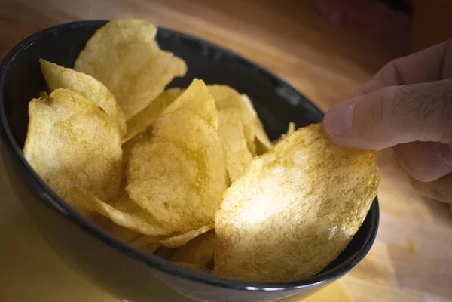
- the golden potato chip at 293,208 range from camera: 25.0 cm
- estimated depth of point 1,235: 25.0 cm
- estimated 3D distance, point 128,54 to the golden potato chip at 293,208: 9.6 cm
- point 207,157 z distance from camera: 26.4 cm
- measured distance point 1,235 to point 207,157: 7.7 cm
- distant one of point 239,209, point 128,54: point 128,54
